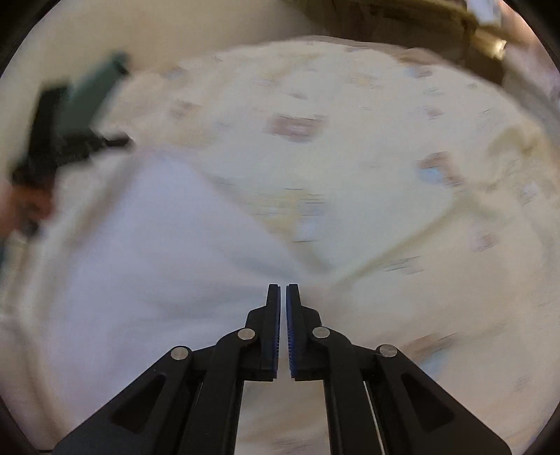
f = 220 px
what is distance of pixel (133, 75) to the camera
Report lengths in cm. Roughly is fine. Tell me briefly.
In this image, the depth of pixel (133, 75) is roughly 35 cm.
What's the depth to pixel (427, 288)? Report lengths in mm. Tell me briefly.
The depth of pixel (427, 288) is 119 mm.
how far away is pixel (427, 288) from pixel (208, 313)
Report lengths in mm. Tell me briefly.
Measured point to point, pixel (208, 313) and pixel (427, 288) are 161 mm apart.
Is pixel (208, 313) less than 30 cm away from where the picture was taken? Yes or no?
Yes
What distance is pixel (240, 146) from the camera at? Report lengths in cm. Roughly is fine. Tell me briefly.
The z-distance from the camera to pixel (240, 146) is 22 cm.
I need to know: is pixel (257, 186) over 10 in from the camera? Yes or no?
No
